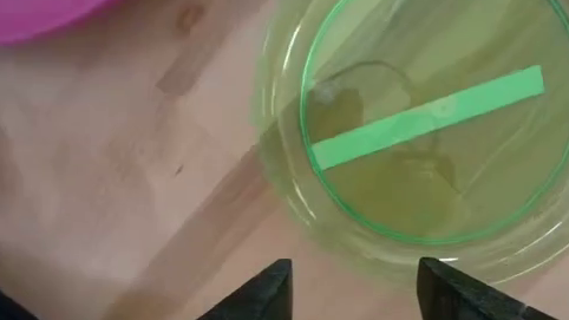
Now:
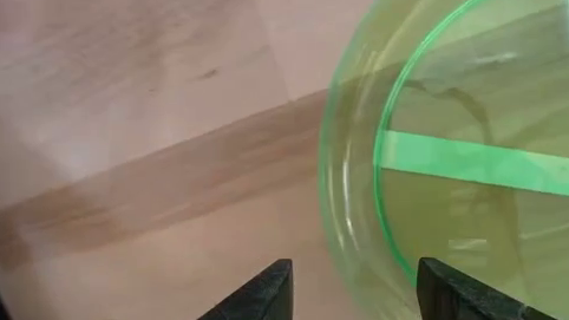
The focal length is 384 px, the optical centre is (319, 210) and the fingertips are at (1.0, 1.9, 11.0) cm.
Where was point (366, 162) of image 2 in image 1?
[309, 172]
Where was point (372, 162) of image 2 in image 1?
[313, 170]
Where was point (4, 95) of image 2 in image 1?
[61, 251]
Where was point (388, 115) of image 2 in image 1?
[307, 133]
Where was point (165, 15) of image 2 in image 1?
[131, 148]
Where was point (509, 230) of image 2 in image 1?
[435, 165]
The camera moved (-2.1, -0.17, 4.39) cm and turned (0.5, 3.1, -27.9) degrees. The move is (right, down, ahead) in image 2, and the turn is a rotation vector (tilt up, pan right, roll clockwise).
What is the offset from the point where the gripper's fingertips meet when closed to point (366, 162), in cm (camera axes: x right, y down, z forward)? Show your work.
Same point in image 1: (309, 172)
Lens distortion: small
With the camera's turn undone = (309, 172) rotated by (-0.5, -3.1, 27.9) degrees = (307, 170)
Parallax in x = 307 − 366 = -59 px
Pixels from centre = 307 − 319 = -12 px
Depth = (focal length × move right − pixels from centre × move ahead) ÷ parallax = (384 × (-2.1) − (-12) × 4.39) ÷ (-59) = (-806.4 − (-52.68)) ÷ (-59) = -753.72 ÷ (-59) = 12.8 cm
Right of the camera = (x − centre x) × depth ÷ focal length = (366 − 319) × 12.8 ÷ 384 = 1.6 cm
Down from the camera = (y − centre y) × depth ÷ focal length = (162 − 210) × 12.8 ÷ 384 = -1.6 cm
Offset = (right, down, depth) − fingertips = (1.6, -1.6, 12.8) − (1.0, 1.9, 11.0) = (0.6, -3.5, 1.8) cm
Between the fingers? no
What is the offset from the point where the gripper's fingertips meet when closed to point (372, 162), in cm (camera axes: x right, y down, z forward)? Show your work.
Same point in image 1: (313, 170)
Lens distortion: small
With the camera's turn undone = (313, 170) rotated by (-0.5, -3.1, 27.9) degrees = (312, 170)
Parallax in x = 312 − 372 = -60 px
Pixels from centre = 312 − 319 = -7 px
Depth = (focal length × move right − pixels from centre × move ahead) ÷ parallax = (384 × (-2.1) − (-7) × 4.39) ÷ (-60) = (-806.4 − (-30.73)) ÷ (-60) = -775.67 ÷ (-60) = 12.9 cm
Right of the camera = (x − centre x) × depth ÷ focal length = (372 − 319) × 12.9 ÷ 384 = 1.8 cm
Down from the camera = (y − centre y) × depth ÷ focal length = (162 − 210) × 12.9 ÷ 384 = -1.6 cm
Offset = (right, down, depth) − fingertips = (1.8, -1.6, 12.9) − (1.0, 1.9, 11.0) = (0.8, -3.5, 1.9) cm
Between the fingers? no
